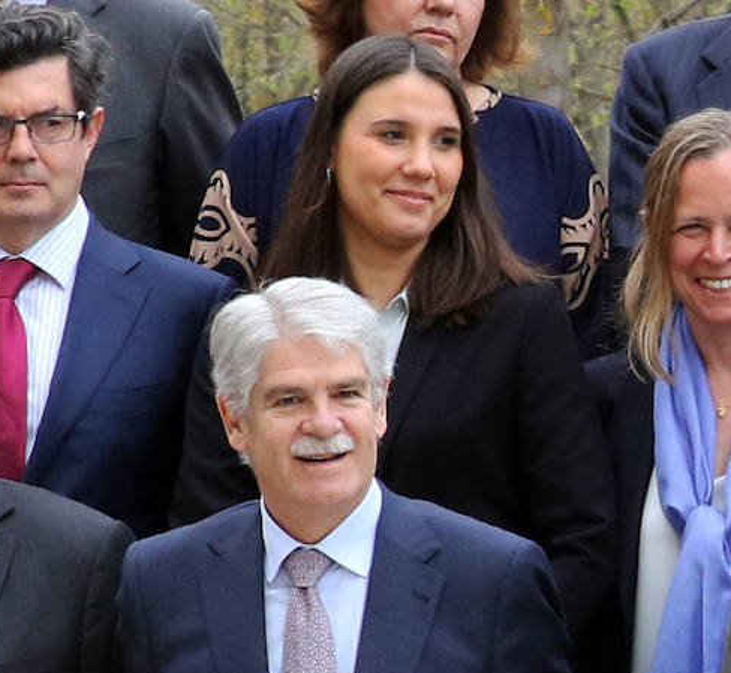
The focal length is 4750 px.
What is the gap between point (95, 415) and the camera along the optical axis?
9.87 m

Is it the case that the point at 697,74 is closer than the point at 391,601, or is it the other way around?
the point at 391,601

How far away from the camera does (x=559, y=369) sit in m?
9.70

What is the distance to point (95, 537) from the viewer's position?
885 cm

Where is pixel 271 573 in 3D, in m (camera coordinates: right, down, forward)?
(-0.17, 0.42, 8.41)

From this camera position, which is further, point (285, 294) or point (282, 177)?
point (282, 177)

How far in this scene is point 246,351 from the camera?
842 cm

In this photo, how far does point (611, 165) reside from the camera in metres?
11.2

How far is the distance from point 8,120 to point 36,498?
4.56ft

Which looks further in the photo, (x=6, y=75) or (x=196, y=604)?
(x=6, y=75)

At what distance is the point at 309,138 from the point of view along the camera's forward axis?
10.0 metres

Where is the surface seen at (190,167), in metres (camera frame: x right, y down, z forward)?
(-0.42, -0.41, 11.45)

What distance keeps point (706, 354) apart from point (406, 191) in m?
0.89

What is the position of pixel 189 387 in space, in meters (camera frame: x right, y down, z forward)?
(-0.37, 0.11, 9.86)

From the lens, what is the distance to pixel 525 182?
35.1 feet

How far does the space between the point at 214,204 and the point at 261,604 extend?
97.3 inches

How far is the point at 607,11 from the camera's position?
25.7 m

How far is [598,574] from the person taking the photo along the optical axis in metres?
9.73

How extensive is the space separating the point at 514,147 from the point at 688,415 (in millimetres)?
1001

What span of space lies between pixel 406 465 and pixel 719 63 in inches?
72.7

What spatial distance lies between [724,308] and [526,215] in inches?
28.9
